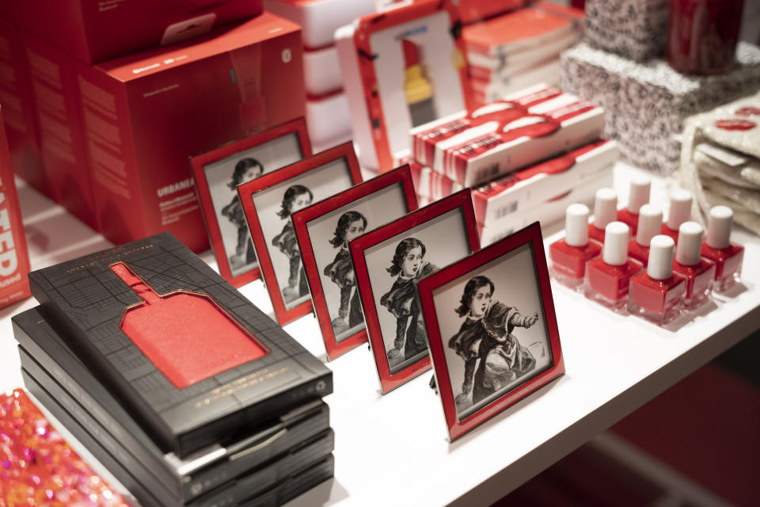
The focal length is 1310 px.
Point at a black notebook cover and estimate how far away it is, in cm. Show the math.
Pixel: (141, 380)
Edges: (34, 271), (288, 409)
Size in pixels = sqrt((288 - 34)^2 + (409 - 271)^2) = 289 px
Real size ≈ 19.0 cm
Distance = focal length * real size / size in pixels = 1310 * 19.0 / 289 = 86.1 cm
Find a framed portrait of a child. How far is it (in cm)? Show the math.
Pixel: (492, 329)
Edges: (463, 434), (517, 231)
Size in pixels = sqrt((517 - 463)^2 + (434 - 231)^2) = 210 px
Real size ≈ 14.6 cm
Distance = focal length * real size / size in pixels = 1310 * 14.6 / 210 = 91.1 cm
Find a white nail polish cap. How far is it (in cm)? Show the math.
Pixel: (615, 244)
Edges: (614, 265), (617, 222)
Size in pixels = sqrt((617 - 614)^2 + (265 - 222)^2) = 43 px
Real size ≈ 3.4 cm
Distance = focal length * real size / size in pixels = 1310 * 3.4 / 43 = 103.6 cm
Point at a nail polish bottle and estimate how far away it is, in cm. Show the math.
Pixel: (658, 285)
Edges: (654, 322), (663, 235)
Size in pixels = sqrt((663 - 654)^2 + (322 - 235)^2) = 87 px
Real size ≈ 6.7 cm
Distance = focal length * real size / size in pixels = 1310 * 6.7 / 87 = 100.9 cm
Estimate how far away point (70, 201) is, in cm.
117.0
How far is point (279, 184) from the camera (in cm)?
100.8
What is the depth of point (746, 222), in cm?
112.6
